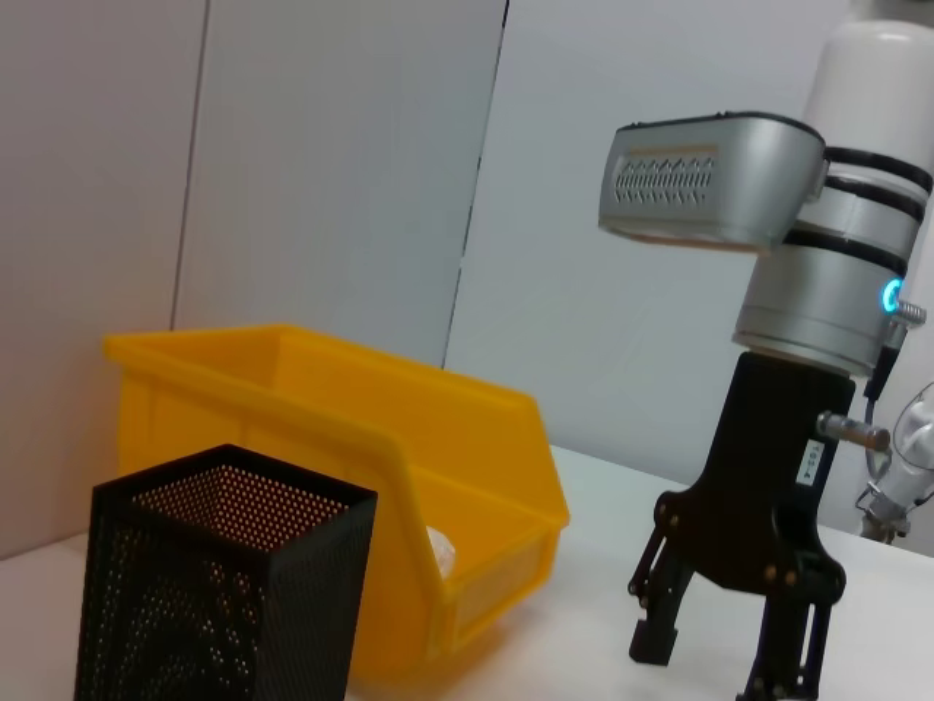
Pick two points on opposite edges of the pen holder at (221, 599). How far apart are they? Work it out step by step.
Actual size ≈ 9.5 cm
Edges: (86, 567), (361, 591)
Size in pixels = √((361 − 86)² + (591 − 567)²) = 276 px
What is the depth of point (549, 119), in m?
0.83
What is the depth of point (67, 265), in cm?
44.9
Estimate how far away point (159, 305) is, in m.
0.51
